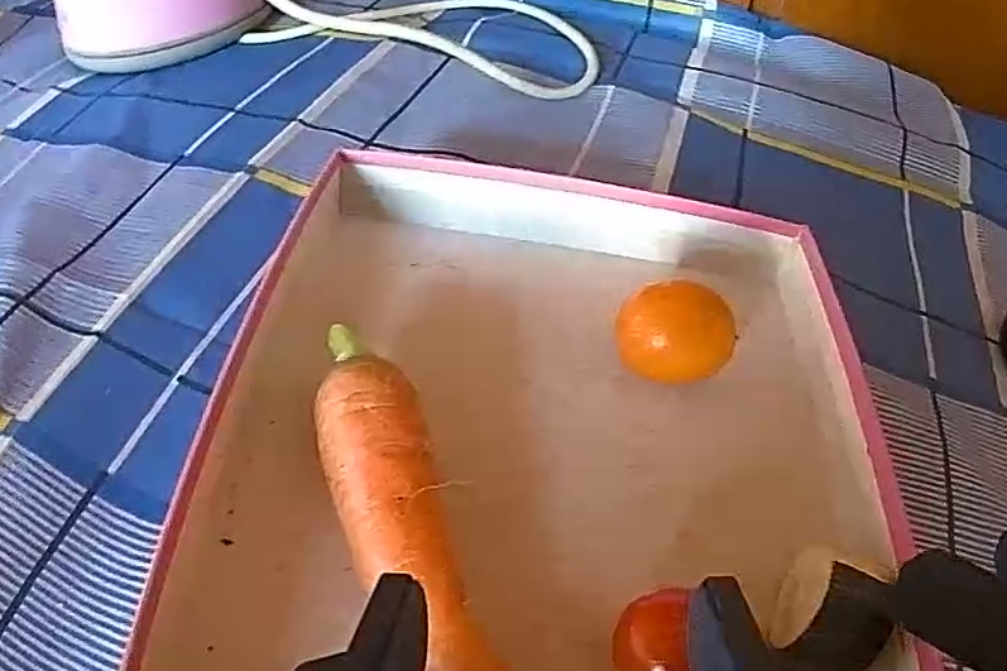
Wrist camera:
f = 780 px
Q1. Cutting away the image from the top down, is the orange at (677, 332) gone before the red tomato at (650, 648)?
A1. Yes

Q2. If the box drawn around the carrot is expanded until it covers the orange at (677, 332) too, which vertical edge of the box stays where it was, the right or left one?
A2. Left

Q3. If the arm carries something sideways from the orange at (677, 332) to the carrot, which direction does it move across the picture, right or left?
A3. Left

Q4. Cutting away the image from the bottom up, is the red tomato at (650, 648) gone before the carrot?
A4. Yes

